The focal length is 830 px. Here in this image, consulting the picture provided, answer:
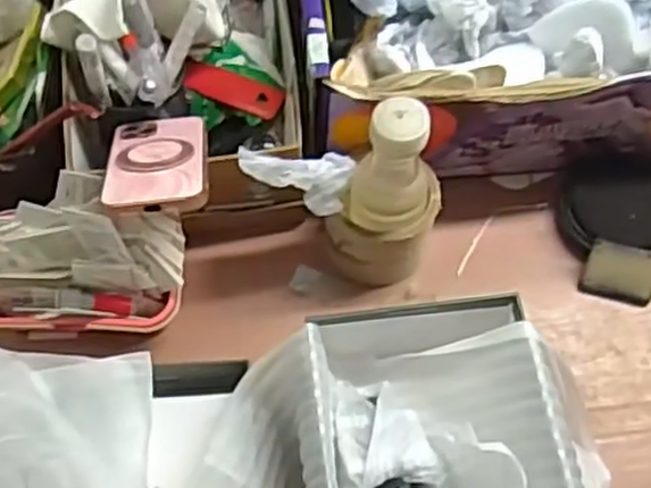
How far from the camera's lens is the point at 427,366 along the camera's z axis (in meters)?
0.64

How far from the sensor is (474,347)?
618 millimetres

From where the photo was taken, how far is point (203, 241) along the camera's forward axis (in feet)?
2.50

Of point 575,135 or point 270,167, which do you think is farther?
point 575,135

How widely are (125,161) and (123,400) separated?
18.0cm

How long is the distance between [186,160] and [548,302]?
1.064 ft

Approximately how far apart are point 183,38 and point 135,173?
13.1 cm

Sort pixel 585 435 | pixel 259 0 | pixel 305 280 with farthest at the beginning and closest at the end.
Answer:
pixel 259 0 → pixel 305 280 → pixel 585 435

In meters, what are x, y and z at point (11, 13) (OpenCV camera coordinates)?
(-0.255, -0.188, 0.671)

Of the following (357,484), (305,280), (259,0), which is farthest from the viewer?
(259,0)

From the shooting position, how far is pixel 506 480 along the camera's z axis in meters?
0.56

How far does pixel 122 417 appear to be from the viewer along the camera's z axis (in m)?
0.62

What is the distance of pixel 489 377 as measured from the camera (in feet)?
2.00

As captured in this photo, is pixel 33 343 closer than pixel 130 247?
No

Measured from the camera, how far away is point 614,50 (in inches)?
26.36

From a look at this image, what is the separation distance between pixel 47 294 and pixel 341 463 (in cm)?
26.5

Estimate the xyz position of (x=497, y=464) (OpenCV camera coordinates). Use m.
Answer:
(0.114, 0.148, 0.562)

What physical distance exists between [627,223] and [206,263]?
35.6cm

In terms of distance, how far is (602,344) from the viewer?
692 mm

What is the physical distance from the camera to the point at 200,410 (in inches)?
24.71

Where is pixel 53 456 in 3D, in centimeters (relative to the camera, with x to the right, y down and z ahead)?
(-17.9, 14.1, 53.3)

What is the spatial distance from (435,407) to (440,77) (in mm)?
245
